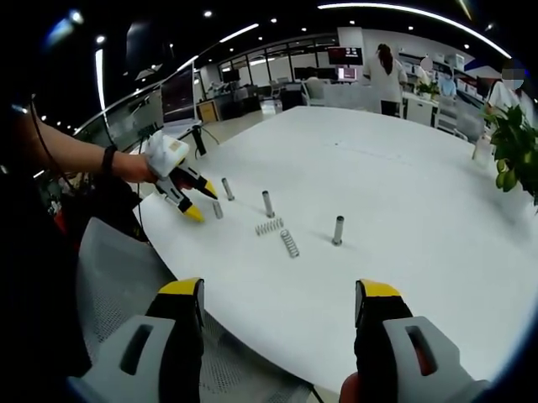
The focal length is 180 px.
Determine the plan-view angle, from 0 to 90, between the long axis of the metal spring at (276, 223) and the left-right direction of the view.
20 deg.
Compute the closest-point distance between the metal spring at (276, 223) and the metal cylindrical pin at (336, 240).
9.6 cm.
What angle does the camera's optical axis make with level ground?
39 deg.
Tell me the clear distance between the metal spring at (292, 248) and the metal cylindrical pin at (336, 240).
5.7 cm.
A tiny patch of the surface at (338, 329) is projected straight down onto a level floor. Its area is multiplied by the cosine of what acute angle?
0 deg.
